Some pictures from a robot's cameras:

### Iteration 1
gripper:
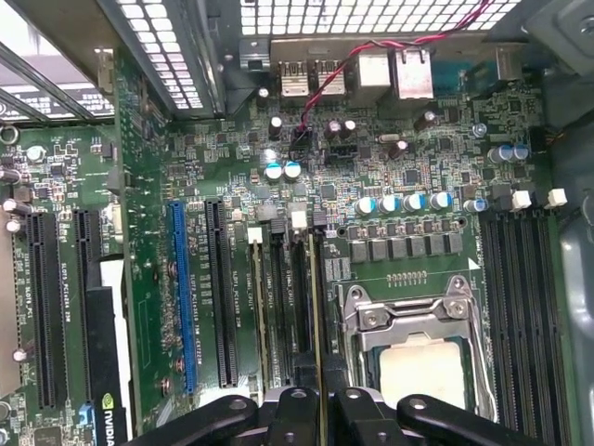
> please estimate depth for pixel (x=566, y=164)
about 0.196m
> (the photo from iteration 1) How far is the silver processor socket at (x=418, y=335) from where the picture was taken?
about 0.187m

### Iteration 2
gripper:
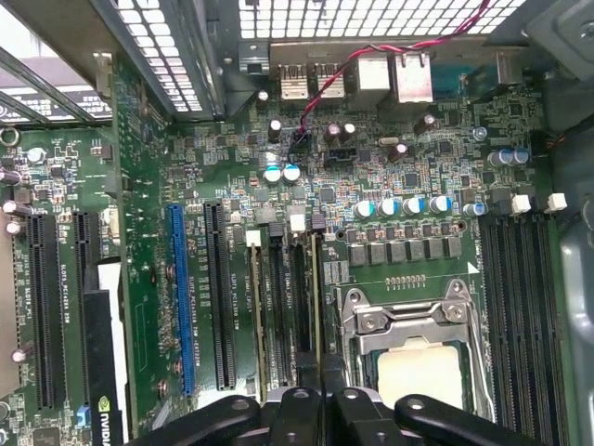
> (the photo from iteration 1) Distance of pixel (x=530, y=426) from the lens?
about 0.194m

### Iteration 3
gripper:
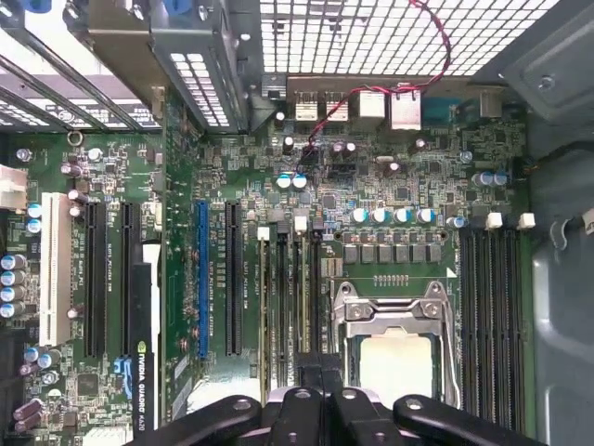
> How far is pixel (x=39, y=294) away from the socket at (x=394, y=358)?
about 0.214m
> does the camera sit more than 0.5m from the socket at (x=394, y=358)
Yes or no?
no
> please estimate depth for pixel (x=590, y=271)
about 0.193m
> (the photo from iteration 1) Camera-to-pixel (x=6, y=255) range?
about 0.168m
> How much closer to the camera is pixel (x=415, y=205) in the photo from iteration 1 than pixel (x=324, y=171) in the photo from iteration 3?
0.040m
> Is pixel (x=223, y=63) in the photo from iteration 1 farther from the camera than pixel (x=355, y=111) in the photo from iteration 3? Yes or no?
no
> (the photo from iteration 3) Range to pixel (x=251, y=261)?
about 0.223m
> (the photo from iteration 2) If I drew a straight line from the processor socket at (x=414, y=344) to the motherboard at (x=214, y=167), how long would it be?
about 0.135m
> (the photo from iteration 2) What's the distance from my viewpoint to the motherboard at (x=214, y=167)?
about 0.187m
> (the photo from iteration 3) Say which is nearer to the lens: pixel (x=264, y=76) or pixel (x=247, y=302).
pixel (x=264, y=76)
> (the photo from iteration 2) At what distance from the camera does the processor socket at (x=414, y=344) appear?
about 0.186m
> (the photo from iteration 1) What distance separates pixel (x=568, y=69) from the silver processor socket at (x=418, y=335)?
about 0.140m
